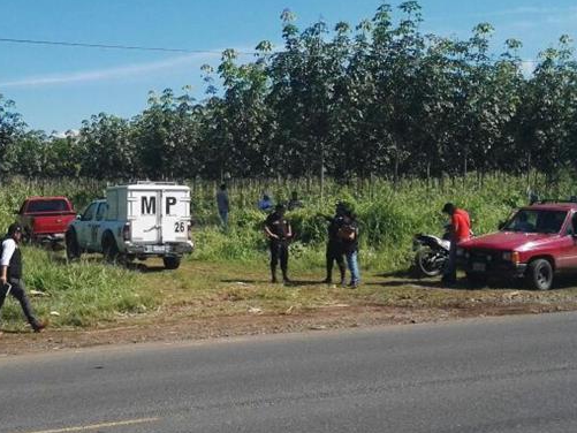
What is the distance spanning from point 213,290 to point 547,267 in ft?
21.8

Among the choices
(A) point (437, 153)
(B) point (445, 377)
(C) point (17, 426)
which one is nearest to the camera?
(C) point (17, 426)

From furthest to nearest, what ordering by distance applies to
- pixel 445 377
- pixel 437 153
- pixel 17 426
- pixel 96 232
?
pixel 437 153
pixel 96 232
pixel 445 377
pixel 17 426

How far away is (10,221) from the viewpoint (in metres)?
26.8

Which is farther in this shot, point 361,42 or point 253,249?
point 361,42

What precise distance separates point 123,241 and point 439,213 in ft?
31.7

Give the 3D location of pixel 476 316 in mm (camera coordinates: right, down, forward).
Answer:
(3072, 1640, 15075)

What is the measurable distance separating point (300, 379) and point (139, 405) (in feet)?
6.44

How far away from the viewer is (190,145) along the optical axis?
41.4 m

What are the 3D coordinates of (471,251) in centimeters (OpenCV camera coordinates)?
(365, 70, 1829)

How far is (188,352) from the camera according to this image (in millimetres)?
11136

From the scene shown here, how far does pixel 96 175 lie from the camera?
46.3 meters

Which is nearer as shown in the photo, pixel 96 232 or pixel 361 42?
pixel 96 232

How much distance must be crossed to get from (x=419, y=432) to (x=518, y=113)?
27.9 meters

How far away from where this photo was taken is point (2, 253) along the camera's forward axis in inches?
475

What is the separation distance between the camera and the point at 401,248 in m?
23.1

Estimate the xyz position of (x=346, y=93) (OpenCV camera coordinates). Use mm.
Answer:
(1768, -3826, 27440)

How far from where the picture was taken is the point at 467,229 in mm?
18808

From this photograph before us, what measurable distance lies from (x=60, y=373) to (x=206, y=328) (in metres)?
3.96

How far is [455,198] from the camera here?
91.5 feet

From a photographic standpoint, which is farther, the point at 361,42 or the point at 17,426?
the point at 361,42

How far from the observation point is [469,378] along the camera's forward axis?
9281mm

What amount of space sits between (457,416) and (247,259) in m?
15.4
